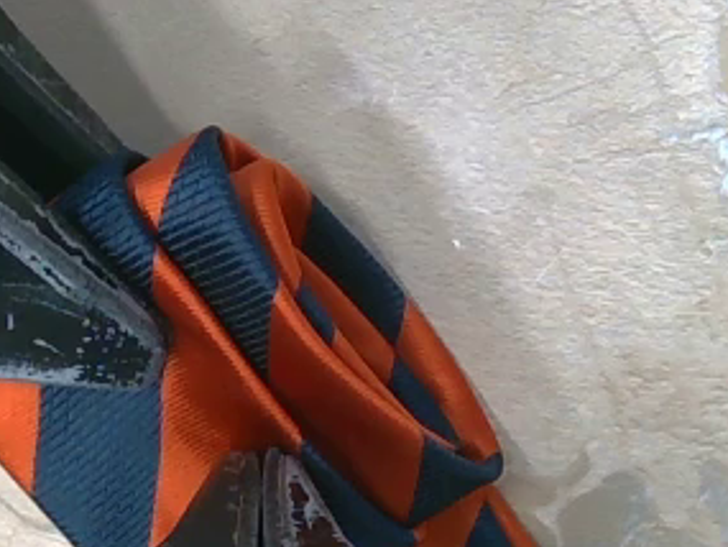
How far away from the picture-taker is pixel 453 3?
0.157 meters

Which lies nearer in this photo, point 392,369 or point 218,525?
point 218,525

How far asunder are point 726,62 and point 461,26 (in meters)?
0.038

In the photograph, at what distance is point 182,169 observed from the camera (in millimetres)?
133

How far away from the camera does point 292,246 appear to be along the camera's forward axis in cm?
15.2

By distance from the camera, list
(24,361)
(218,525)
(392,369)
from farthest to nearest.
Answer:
(392,369), (24,361), (218,525)

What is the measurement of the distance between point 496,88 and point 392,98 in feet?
0.054

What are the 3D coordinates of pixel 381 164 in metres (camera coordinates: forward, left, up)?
(0.165, -0.003, 0.017)

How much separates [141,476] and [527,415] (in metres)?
0.063

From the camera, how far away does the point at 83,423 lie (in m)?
0.145

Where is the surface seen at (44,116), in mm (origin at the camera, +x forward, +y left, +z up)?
(133, 43, 21)

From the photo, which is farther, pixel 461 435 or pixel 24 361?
pixel 461 435

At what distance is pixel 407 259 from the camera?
167 millimetres

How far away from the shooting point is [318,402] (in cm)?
13.8

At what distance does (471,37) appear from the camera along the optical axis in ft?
0.516

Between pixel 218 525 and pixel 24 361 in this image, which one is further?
pixel 24 361

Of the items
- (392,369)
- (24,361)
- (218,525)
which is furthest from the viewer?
(392,369)

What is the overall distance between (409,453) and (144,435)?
3.9 cm

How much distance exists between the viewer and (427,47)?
15.9cm

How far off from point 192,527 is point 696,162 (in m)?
0.090

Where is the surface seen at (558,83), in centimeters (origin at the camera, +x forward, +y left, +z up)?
(15.5, -2.8, 2.8)

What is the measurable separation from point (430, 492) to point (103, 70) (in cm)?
9.2

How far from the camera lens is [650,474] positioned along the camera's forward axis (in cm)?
16.2
